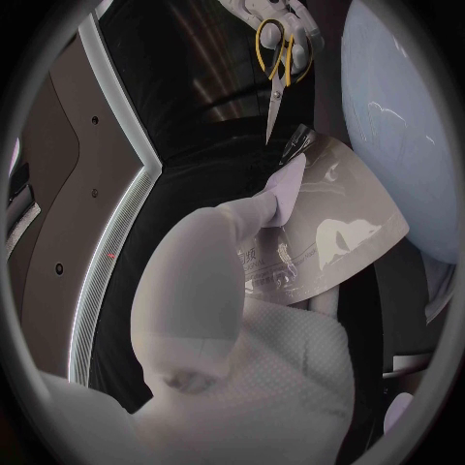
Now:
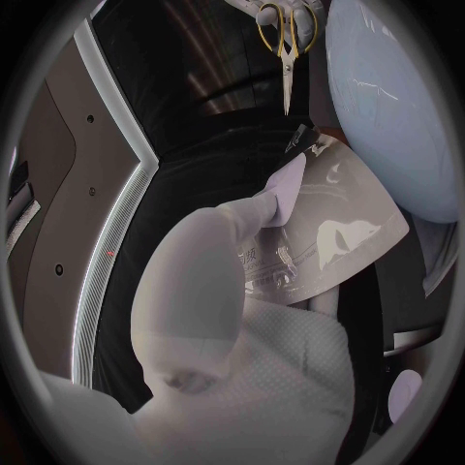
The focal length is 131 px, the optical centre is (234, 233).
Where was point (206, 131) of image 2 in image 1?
[210, 137]
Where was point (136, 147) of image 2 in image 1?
[139, 151]
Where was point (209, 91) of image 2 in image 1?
[214, 98]
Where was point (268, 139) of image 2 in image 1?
[272, 147]
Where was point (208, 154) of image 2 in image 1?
[212, 161]
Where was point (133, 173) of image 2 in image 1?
[136, 177]
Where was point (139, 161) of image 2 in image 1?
[142, 165]
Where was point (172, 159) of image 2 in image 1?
[176, 164]
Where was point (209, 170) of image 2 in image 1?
[212, 176]
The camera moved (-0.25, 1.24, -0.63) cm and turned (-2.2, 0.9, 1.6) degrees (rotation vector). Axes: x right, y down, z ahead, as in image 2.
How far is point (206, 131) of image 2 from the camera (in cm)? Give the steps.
Match in image 1: (210, 137)
Lens distortion: too large to triangulate
Estimated depth: about 104.1 cm
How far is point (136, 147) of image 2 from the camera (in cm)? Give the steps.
Match in image 1: (139, 151)
Lens distortion: too large to triangulate
Estimated depth: about 91.9 cm
